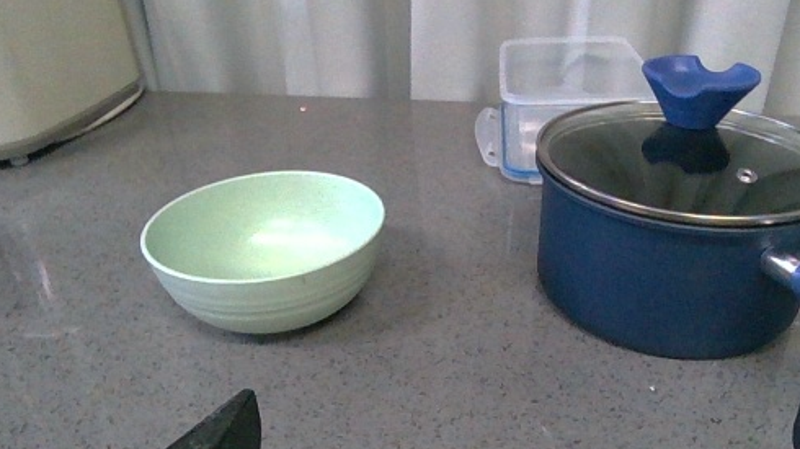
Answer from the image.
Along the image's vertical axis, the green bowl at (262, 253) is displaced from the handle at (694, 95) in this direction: down.
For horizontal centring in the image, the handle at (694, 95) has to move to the left.
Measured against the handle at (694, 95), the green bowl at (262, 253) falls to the left in the image.
